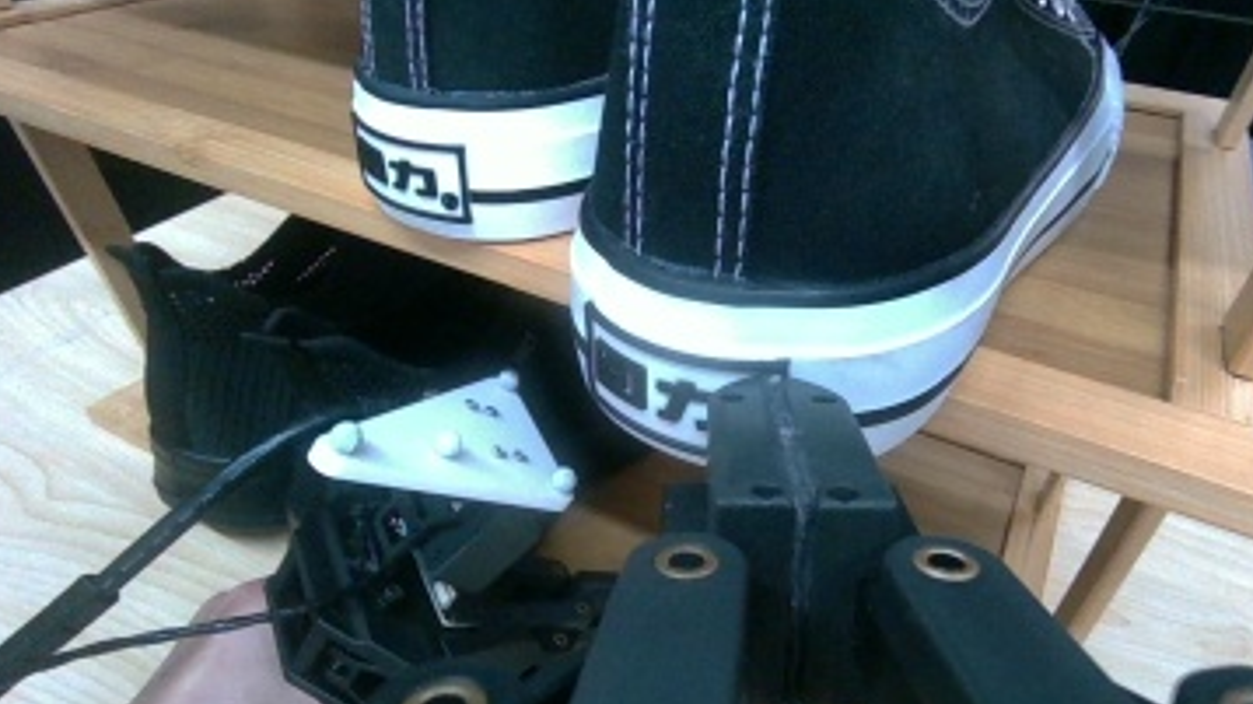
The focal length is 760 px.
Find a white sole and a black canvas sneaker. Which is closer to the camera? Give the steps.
White sole: at (477, 173), depth ~ 17.5 cm
Black canvas sneaker: at (859, 141), depth ~ 13.2 cm
Comparison: 13.2 < 17.5
Answer: black canvas sneaker
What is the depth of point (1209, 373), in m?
0.155
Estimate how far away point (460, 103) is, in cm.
16.8
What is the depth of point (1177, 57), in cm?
148.6
